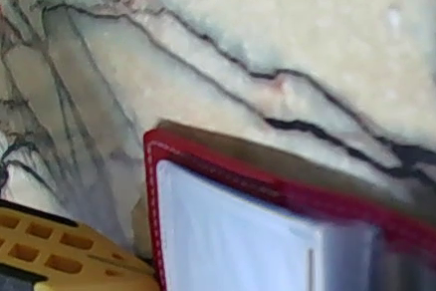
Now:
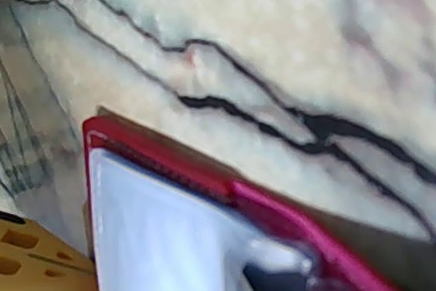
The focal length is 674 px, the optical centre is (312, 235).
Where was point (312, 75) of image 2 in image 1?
[402, 111]
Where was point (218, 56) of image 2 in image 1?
[309, 86]
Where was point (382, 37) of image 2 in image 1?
out of view
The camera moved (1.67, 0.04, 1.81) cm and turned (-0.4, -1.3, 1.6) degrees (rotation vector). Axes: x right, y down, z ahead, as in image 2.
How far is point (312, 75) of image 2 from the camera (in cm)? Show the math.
Same point in image 1: (402, 111)
Lens distortion: small
With the camera's turn undone = (402, 111) rotated by (0.4, 1.3, -1.6) degrees = (414, 103)
Shift in x = 414 − 312 = 102 px
Pixels from centre = 414 − 312 = 102 px
Depth = (focal length × move right − pixels from centre × move ahead) / shift = (674 × 1.67 − 102 × 1.81) / 102 = (1125.58 − 184.62) / 102 = 940.96 / 102 = 9.2 cm
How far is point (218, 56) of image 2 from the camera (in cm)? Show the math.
Same point in image 1: (309, 86)
Lens distortion: too large to triangulate
Depth by eye ≈ 10.5 cm
